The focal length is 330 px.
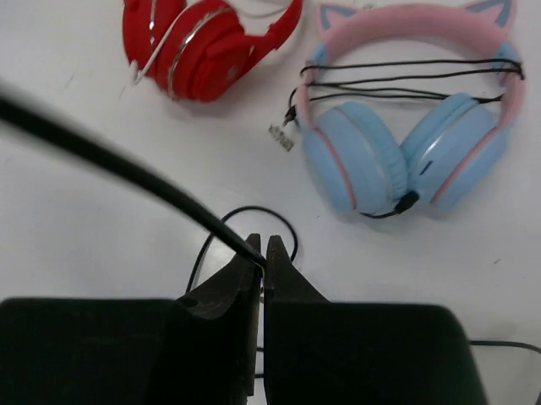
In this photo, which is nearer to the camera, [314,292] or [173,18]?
[314,292]

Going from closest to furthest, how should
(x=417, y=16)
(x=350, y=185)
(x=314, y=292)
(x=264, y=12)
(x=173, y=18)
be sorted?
(x=314, y=292)
(x=350, y=185)
(x=173, y=18)
(x=417, y=16)
(x=264, y=12)

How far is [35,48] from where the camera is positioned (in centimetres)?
36.5

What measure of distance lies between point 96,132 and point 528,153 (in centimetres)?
39.8

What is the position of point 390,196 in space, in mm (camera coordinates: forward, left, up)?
(220, -75, 3)

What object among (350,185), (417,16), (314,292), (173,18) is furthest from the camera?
(417,16)

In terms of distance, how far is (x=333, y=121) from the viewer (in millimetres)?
229

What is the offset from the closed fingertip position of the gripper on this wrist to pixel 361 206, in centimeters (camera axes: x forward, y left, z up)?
(8.2, -6.4, 1.5)

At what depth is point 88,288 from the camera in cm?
28.8

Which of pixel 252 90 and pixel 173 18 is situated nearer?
pixel 173 18

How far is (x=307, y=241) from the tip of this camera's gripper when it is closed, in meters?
0.13

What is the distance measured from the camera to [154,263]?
28.7 centimetres

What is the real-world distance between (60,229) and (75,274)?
4.7 centimetres

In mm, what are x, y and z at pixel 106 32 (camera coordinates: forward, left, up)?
(361, 189, 185)

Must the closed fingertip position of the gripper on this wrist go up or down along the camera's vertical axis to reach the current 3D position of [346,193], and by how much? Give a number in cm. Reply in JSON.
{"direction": "up", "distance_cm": 2.3}

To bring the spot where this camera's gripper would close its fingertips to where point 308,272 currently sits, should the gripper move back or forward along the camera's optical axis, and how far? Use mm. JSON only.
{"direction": "forward", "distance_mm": 123}

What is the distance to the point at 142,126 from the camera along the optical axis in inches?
12.77

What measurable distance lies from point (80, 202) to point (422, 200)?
29.7 cm

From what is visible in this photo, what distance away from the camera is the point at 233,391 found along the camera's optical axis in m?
0.07

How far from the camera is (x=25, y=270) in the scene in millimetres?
298

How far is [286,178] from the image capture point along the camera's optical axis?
0.969ft

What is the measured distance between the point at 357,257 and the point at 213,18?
223mm

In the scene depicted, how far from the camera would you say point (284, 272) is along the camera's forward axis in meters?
0.10

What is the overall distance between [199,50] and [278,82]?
0.292 feet

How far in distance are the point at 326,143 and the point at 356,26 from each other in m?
0.15

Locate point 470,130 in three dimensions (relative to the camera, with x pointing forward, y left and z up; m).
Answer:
(0.210, -0.123, 0.045)

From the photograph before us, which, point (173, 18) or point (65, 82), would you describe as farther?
point (65, 82)
